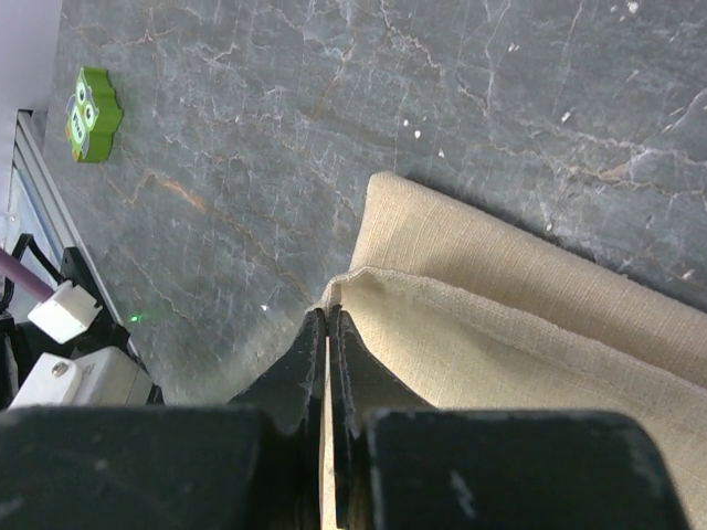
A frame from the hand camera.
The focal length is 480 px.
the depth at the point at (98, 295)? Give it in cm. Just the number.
43.1
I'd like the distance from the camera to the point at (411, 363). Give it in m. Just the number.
0.182
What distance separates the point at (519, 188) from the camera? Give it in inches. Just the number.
6.5
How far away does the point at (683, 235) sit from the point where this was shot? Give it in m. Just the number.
0.136
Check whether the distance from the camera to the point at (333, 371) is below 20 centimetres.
Yes
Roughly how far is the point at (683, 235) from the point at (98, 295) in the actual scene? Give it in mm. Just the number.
442
